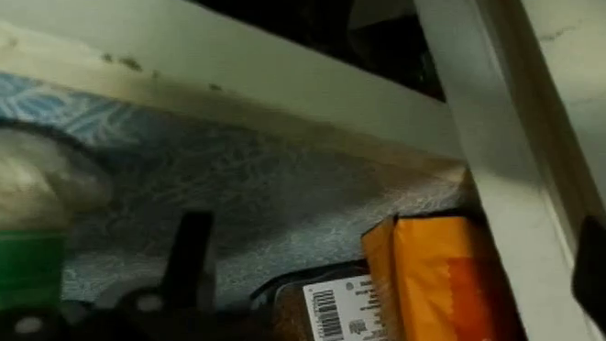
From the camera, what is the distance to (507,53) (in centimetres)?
22.5

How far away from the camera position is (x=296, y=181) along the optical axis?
209 millimetres

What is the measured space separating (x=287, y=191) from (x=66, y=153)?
0.088m

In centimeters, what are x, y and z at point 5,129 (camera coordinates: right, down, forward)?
(-5.8, -0.8, 12.9)

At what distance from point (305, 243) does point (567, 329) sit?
0.118 meters

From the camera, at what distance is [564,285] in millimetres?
207

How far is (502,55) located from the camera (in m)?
0.226

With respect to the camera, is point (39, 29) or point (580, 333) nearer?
point (39, 29)

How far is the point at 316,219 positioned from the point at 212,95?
0.415ft

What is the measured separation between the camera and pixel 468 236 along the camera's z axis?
28.9cm

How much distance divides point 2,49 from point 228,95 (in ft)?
0.162

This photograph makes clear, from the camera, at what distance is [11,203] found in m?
0.128

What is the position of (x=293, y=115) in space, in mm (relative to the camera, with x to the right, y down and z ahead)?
(-2, -13, 161)

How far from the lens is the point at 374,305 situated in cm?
34.9

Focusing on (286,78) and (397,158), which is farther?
(397,158)

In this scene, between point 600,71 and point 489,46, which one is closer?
point 600,71

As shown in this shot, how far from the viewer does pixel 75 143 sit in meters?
0.143
